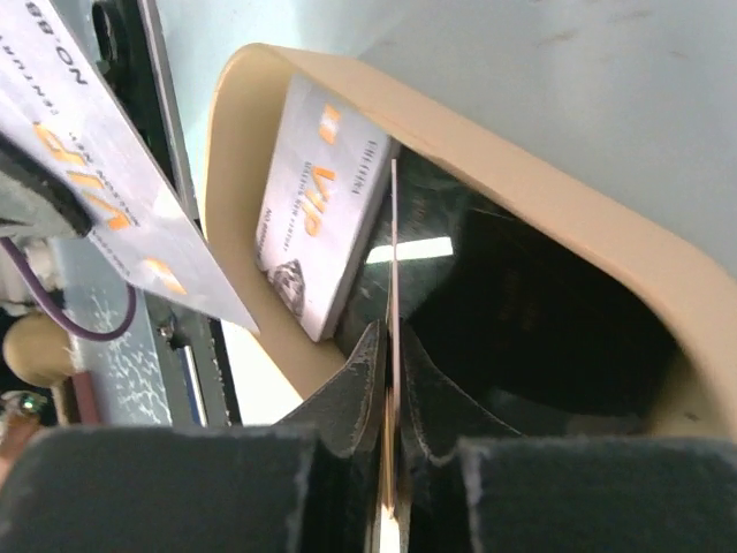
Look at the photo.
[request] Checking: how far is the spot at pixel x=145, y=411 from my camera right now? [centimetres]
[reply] ~49.2 cm.
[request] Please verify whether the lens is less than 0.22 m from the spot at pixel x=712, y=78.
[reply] Yes.
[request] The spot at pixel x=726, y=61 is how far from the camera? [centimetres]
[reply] ~9.8 cm.
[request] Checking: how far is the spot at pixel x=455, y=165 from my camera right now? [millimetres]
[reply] ~101 mm.
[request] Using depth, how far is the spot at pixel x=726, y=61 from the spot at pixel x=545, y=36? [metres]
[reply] ~0.044 m.
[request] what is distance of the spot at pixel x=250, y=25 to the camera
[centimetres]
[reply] ~23.4 cm.
